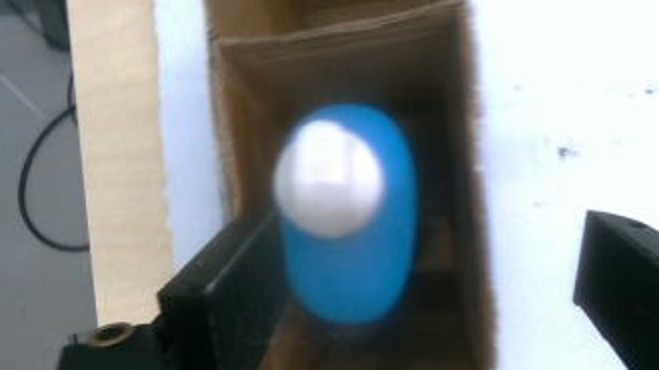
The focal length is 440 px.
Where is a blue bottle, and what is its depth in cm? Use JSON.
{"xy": [352, 217], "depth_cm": 13.1}
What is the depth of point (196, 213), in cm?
33.7
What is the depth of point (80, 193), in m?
1.021
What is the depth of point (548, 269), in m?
0.313
